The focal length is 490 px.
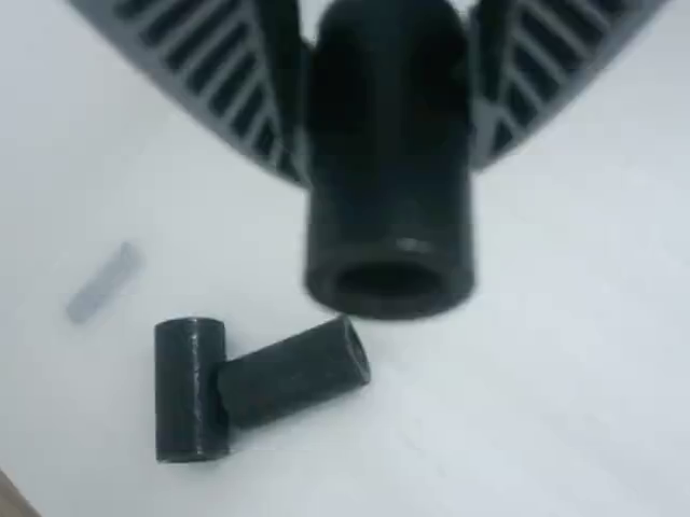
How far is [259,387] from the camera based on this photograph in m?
0.237

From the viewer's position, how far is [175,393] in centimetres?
23.9

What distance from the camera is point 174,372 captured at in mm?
240
